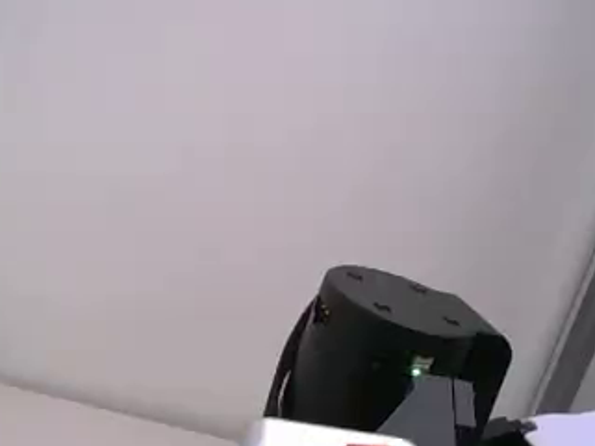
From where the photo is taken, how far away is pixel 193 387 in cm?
100.5

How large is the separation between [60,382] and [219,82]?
48.5cm

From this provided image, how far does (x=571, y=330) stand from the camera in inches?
36.34

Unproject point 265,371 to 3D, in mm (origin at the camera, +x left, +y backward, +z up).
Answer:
(44, -992, -207)

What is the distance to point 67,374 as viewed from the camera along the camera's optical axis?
3.303 ft

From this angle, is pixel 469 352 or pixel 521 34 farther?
pixel 521 34

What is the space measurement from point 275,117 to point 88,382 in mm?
462

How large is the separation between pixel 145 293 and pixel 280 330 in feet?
0.625

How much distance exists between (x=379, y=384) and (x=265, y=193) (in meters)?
0.686

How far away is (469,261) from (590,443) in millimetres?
624

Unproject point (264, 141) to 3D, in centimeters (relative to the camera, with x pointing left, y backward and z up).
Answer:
(4.3, -90.7, 9.9)

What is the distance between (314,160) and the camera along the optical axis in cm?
91.1

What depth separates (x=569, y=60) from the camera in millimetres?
867

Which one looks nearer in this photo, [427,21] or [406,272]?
[427,21]

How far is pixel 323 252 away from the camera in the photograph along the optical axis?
3.093ft

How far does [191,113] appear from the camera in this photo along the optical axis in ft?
2.956

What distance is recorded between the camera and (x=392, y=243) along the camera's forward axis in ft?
3.072

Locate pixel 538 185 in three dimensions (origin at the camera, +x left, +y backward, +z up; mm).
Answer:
(-289, -907, 42)

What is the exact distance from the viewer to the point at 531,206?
915 millimetres

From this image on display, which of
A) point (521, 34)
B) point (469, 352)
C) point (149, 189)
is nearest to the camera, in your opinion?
point (469, 352)

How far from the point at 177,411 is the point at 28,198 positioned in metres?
0.362

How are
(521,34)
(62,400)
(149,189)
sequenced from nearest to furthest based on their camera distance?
(521,34)
(149,189)
(62,400)
